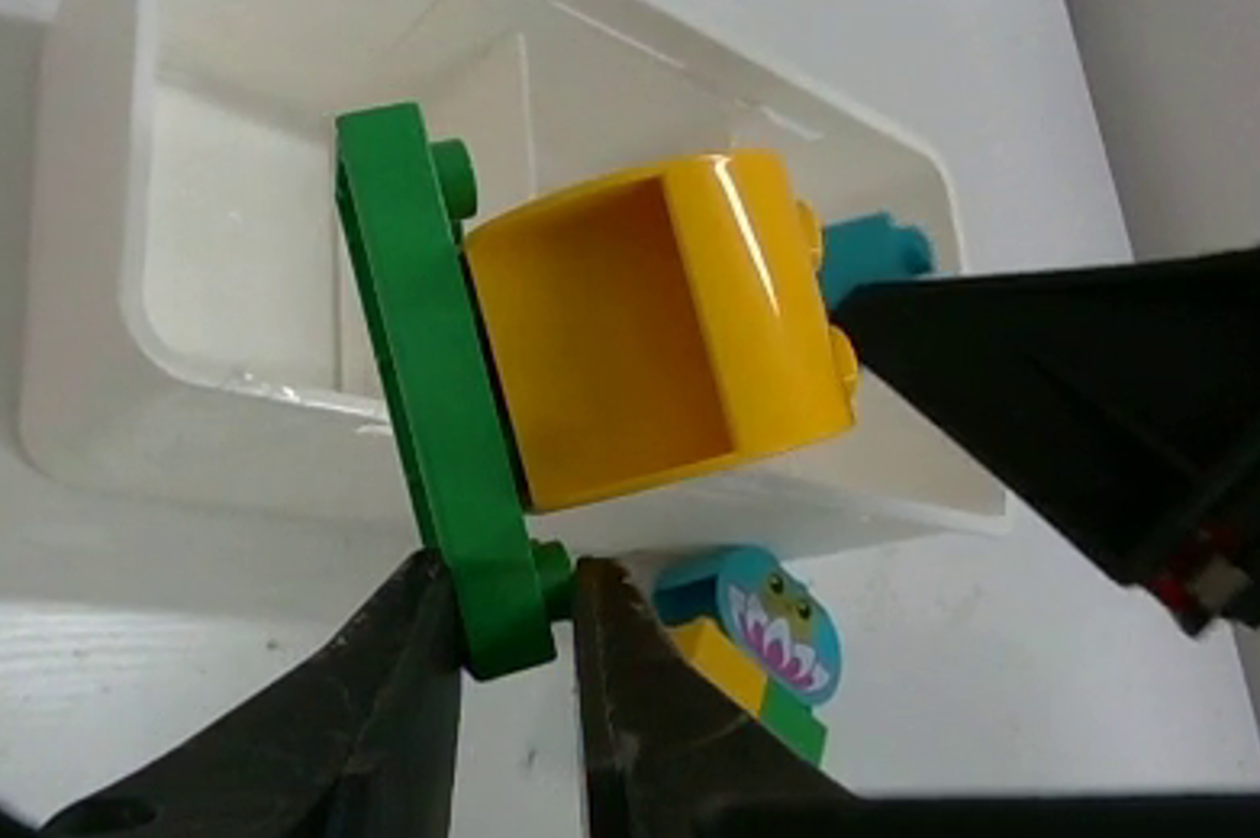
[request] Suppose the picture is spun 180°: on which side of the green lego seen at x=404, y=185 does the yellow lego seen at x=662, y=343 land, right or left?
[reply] Left.
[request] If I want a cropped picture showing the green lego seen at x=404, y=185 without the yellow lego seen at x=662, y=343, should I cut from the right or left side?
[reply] Right.
